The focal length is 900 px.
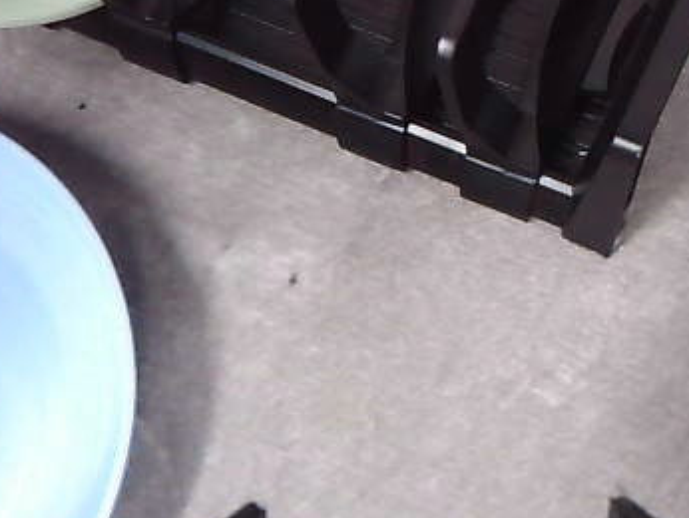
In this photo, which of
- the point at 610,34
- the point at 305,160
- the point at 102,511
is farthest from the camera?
the point at 305,160

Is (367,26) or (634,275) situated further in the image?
(367,26)

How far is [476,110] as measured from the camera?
9.68 inches

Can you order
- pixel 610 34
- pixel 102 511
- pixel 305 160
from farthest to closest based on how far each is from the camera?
pixel 305 160 → pixel 610 34 → pixel 102 511

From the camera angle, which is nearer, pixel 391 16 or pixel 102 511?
pixel 102 511

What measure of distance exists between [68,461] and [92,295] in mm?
51

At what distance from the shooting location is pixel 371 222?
0.29 metres

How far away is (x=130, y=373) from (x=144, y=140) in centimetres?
8.5

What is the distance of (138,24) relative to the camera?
0.30 meters

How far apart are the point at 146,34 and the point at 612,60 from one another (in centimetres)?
14.7

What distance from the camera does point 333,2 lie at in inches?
9.80

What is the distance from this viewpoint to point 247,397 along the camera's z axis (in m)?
0.28

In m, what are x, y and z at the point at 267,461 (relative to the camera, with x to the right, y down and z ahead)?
(-0.023, 0.062, 0.275)

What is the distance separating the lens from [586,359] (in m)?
0.27

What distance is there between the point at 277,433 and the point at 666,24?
160 millimetres

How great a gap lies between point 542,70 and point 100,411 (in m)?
0.17

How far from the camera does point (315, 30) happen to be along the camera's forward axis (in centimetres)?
24.5

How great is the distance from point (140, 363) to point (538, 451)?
0.13m

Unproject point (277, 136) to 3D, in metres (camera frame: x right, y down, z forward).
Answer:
(-0.022, -0.040, 0.304)

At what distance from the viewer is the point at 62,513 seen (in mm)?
275

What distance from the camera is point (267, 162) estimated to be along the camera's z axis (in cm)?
30.2

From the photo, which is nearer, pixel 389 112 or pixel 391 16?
pixel 389 112

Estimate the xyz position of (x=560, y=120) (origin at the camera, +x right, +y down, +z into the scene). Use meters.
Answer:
(0.066, -0.042, 0.273)
